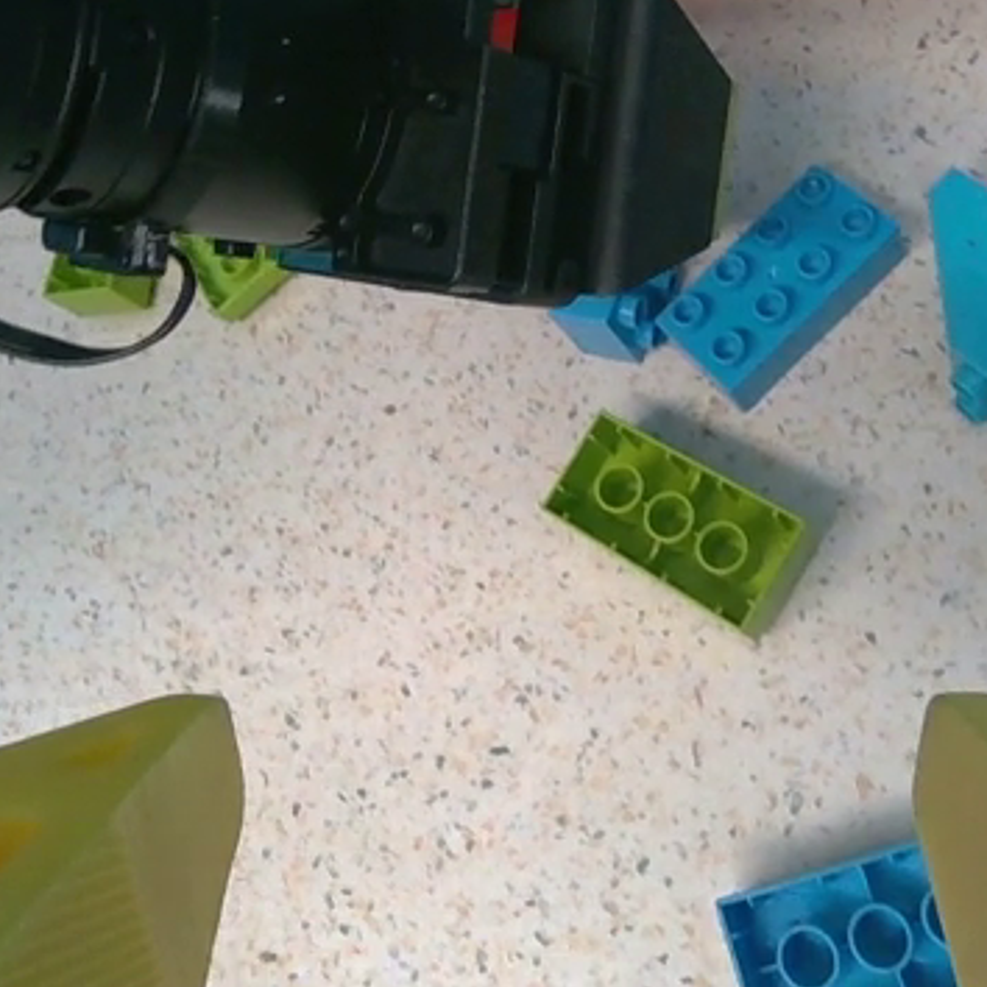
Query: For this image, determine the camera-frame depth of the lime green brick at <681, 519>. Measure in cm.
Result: 28.7 cm
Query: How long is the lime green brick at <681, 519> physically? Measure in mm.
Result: 66 mm
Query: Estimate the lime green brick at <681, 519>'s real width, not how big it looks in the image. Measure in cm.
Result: 3.2 cm
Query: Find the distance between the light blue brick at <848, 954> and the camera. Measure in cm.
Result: 23.0 cm
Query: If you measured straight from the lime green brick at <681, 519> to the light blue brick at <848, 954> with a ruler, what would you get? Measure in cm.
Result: 10.5 cm
